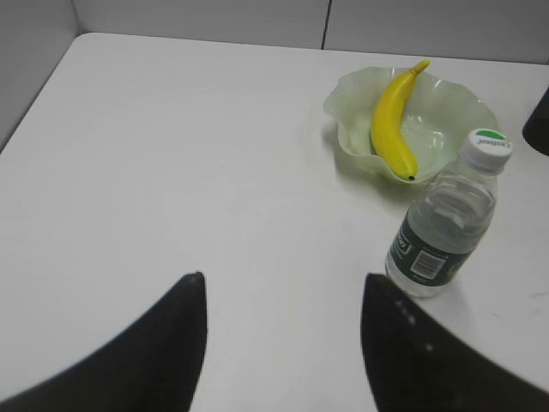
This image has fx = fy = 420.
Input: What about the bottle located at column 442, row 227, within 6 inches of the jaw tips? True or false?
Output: false
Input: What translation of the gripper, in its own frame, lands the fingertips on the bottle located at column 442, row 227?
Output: 5.0 inches to the right, 2.8 inches down, 8.0 inches forward
